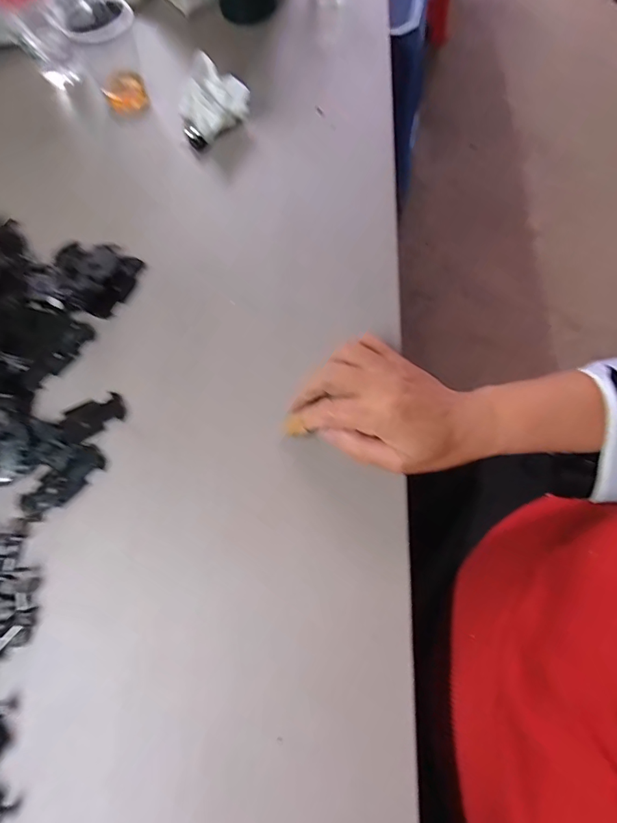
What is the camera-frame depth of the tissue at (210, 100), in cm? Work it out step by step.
Edges: (201, 50), (201, 151)
True size across the view ≈ 10.3 cm
Size in the image = 151 - 50 = 101 px
Focal length ≈ 440 px
Depth = focal length * true size / size in the image = 440 * 10.3 / 101 = 44.9 cm
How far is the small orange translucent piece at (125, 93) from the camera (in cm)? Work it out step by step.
Edges: (101, 92), (147, 92)
True size across the view ≈ 5.0 cm
Size in the image = 147 - 101 = 46 px
Depth = focal length * true size / size in the image = 440 * 5.0 / 46 = 47.8 cm
